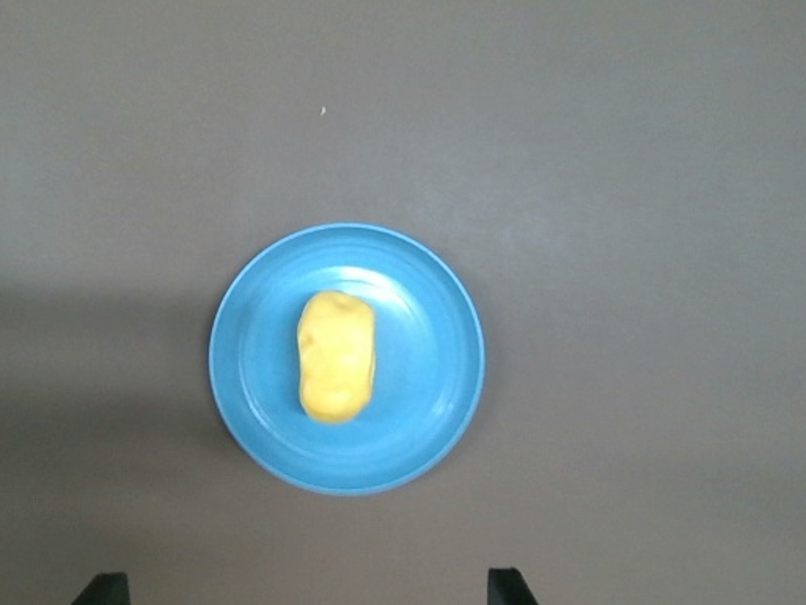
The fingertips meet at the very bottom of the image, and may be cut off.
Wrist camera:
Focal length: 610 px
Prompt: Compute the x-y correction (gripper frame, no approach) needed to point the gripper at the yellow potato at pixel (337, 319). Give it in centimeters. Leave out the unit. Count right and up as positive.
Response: (0.5, 5.9)

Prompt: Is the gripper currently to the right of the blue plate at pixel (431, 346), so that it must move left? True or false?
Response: False.

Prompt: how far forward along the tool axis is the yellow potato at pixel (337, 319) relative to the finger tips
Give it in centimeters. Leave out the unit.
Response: 24.9

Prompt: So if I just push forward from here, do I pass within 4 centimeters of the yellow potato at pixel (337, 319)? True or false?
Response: False.

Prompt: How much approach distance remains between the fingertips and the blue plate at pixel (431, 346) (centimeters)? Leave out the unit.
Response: 28.9

